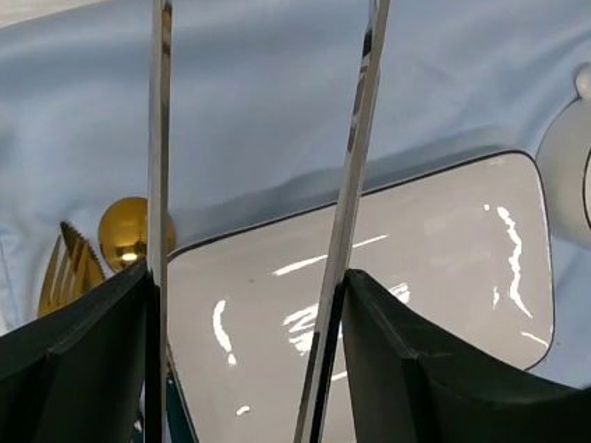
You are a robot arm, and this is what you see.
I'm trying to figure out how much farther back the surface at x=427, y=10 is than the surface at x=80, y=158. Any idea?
4.8 cm.
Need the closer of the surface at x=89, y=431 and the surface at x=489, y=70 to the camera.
The surface at x=89, y=431.
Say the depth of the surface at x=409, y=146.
34.4 cm.
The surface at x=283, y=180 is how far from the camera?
32.2 cm.
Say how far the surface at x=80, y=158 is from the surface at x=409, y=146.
19.4 cm.
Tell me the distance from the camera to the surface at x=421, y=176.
33.0 cm.
